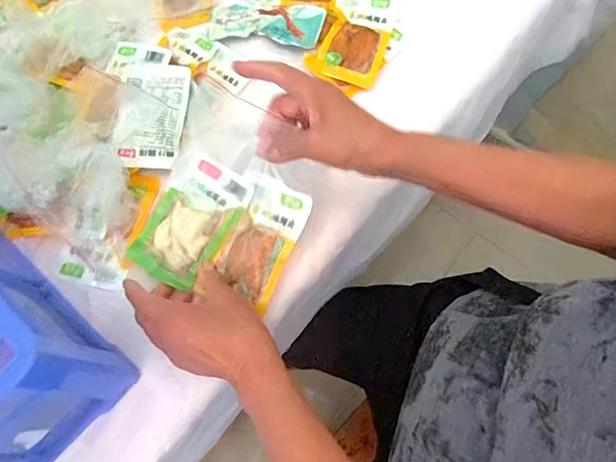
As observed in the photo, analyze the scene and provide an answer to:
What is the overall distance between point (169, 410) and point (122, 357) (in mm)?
70

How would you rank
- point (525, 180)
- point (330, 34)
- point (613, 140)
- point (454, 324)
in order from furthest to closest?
point (613, 140) → point (330, 34) → point (454, 324) → point (525, 180)

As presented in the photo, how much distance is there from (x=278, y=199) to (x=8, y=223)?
30.6 cm

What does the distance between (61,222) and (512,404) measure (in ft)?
1.501

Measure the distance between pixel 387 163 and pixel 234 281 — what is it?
20.0 cm

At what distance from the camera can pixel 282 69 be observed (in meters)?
0.387

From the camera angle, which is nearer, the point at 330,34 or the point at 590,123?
the point at 330,34

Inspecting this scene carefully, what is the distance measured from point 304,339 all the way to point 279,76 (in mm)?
392

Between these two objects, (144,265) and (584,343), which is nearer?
(584,343)

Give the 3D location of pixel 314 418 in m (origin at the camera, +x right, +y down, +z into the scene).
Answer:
(0.005, 0.148, 0.335)

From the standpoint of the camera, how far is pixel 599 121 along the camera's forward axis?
1.138 metres

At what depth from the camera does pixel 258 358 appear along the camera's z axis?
35.7 cm

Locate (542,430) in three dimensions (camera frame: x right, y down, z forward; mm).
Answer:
(137, 116, 247)

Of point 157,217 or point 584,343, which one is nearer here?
point 584,343

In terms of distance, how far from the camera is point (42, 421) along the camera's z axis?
350mm

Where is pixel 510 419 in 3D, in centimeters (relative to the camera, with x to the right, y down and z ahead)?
(13.2, 12.3, 27.5)

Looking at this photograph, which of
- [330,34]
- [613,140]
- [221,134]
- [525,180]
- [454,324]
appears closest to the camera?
[525,180]

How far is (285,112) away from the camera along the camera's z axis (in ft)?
1.354

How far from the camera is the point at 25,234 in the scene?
46.9cm

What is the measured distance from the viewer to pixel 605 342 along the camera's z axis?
233 mm

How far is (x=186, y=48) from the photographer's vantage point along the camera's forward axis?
22.35 inches

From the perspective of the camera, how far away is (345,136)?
1.196 ft

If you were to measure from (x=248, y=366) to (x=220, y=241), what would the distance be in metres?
0.147
